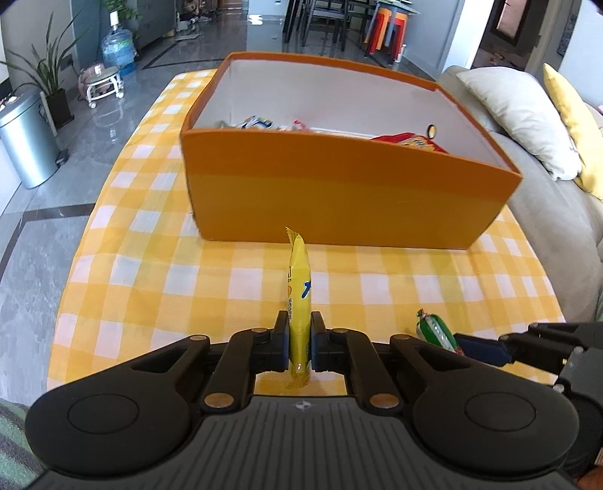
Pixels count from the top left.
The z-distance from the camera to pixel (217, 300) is 217 millimetres.
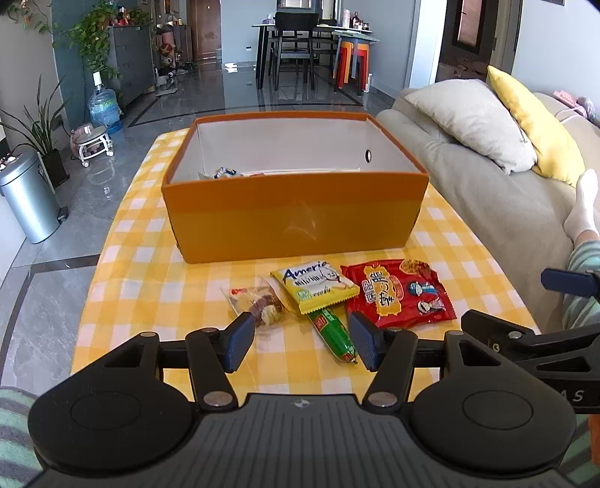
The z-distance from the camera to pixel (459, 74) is 2528 millimetres.
